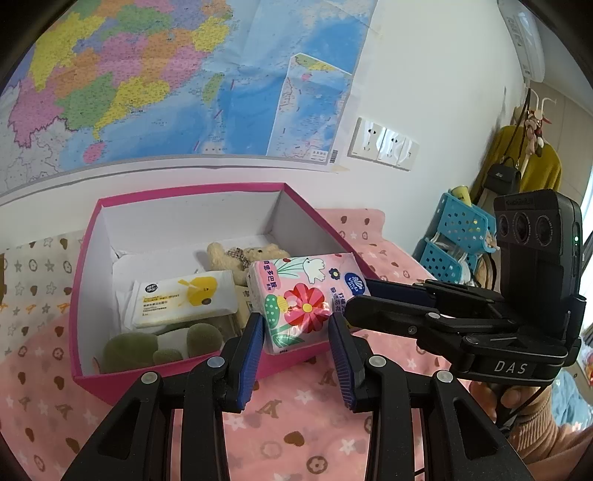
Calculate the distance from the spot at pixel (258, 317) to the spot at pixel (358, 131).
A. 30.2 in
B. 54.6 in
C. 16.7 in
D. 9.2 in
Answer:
C. 16.7 in
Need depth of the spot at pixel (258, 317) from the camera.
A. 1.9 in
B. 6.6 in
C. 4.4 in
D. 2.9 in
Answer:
C. 4.4 in
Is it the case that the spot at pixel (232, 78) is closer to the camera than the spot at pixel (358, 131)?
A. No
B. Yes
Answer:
B. Yes
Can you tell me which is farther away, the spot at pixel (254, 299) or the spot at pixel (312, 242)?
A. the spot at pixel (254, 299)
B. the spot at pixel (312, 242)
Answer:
B. the spot at pixel (312, 242)
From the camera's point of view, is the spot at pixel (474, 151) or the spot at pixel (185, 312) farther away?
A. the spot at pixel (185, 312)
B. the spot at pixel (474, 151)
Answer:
B. the spot at pixel (474, 151)
